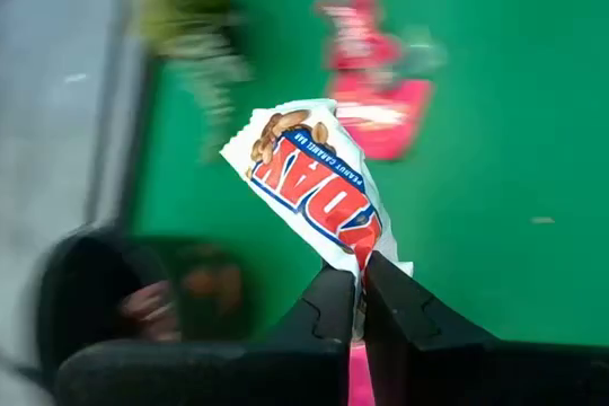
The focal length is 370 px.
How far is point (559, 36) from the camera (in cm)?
27.8
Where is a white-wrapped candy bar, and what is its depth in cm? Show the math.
Position in the image: (293, 153)
Endpoints: (292, 228), (364, 163)
Size in the image = √((364 - 292)² + (228 - 163)²) = 97 px
Physical size ≈ 2.8 cm
Depth = focal length × physical size / size in the image = 370 × 2.8 / 97 = 10.7 cm
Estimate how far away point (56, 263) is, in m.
0.312
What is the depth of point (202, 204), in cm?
41.1
